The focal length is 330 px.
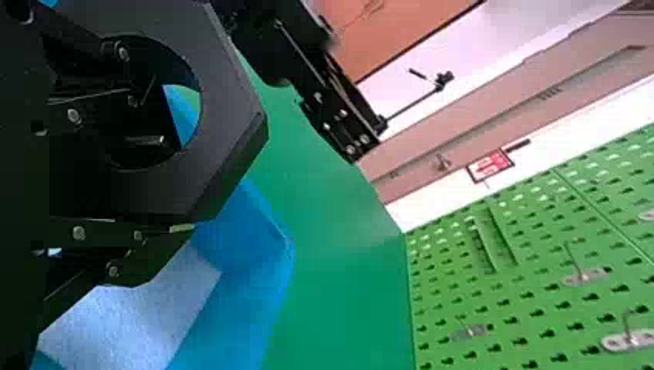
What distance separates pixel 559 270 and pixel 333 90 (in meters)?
0.702

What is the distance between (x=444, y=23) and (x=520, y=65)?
620mm

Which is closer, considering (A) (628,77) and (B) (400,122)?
(A) (628,77)

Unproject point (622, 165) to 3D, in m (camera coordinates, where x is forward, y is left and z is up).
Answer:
(0.848, -0.757, 0.058)

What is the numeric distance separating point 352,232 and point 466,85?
1.847m

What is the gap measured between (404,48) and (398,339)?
7.089 feet

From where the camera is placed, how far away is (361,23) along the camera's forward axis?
2.321 metres

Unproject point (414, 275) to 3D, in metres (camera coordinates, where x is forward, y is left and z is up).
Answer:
(0.985, -0.253, -0.258)

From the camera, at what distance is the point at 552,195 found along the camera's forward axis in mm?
912

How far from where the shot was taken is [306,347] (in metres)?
0.461

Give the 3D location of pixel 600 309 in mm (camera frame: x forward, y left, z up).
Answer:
(609, -504, -224)

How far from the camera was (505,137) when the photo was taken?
57.59 inches

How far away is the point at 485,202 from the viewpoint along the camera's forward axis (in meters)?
1.065

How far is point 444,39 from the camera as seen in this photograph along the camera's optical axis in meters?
2.345

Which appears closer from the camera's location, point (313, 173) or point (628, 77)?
point (313, 173)

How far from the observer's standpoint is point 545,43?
1.991 m

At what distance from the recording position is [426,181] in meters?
1.609

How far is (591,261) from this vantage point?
69.3cm

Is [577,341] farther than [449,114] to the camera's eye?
No

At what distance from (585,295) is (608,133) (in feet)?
2.467

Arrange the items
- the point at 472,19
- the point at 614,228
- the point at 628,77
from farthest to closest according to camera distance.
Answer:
the point at 472,19
the point at 628,77
the point at 614,228

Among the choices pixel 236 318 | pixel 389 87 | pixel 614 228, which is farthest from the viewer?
pixel 389 87

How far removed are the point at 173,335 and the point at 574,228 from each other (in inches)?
34.27
